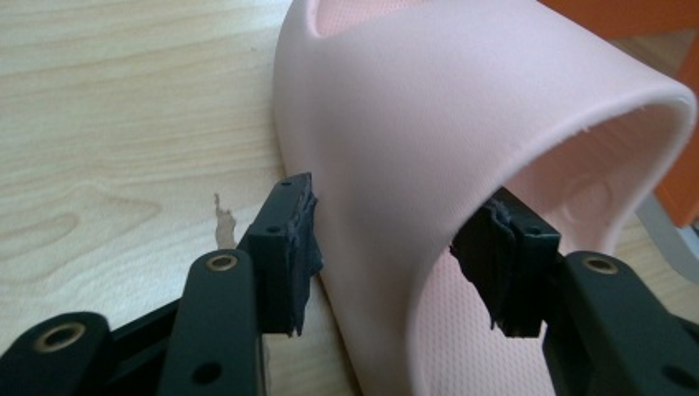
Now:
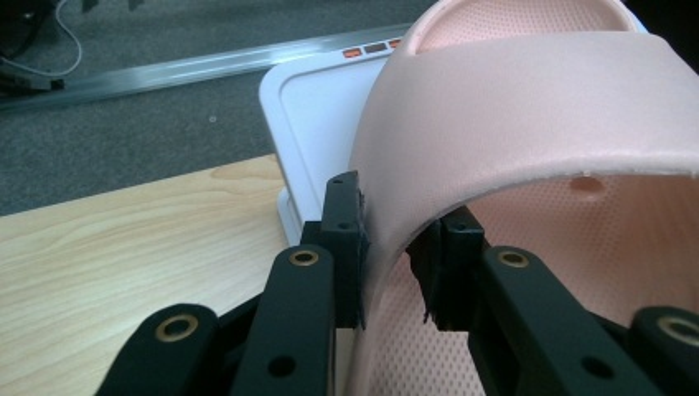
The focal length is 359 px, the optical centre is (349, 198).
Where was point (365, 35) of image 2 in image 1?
out of view
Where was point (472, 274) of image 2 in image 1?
on the gripper
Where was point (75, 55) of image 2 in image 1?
out of view
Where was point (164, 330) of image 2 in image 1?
on the gripper
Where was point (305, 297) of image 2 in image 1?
on the gripper
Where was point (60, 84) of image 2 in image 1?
out of view
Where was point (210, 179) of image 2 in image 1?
out of view
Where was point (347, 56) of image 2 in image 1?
out of view
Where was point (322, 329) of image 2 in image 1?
on the gripper
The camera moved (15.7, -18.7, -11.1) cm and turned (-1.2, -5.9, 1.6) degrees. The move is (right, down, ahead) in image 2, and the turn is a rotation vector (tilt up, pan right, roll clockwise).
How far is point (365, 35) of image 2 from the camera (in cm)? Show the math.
In image 1: out of view, so can't triangulate
Depth ≈ 125.6 cm
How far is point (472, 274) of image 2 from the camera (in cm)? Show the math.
In image 1: it moves with the camera, so can't triangulate
Depth ≈ 7.9 cm
